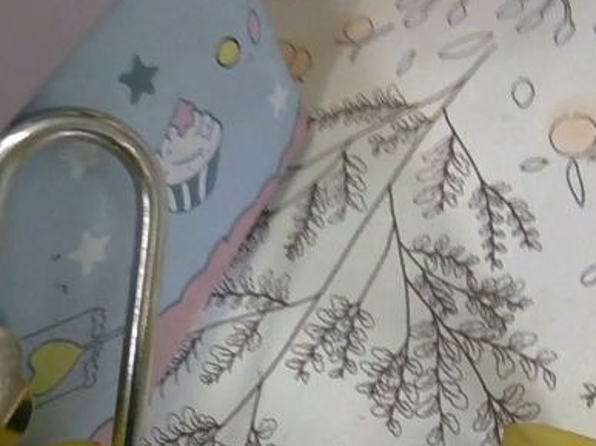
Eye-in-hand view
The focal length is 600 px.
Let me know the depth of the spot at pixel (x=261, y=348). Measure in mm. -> It's about 123 mm away.
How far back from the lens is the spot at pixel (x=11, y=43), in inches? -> I'd estimate 3 in.
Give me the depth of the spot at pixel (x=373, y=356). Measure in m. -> Approximately 0.12 m.
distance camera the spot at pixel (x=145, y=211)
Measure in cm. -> The depth is 8 cm.
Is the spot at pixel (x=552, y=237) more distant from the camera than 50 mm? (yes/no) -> yes
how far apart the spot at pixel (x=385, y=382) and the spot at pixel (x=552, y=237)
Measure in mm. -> ~41 mm
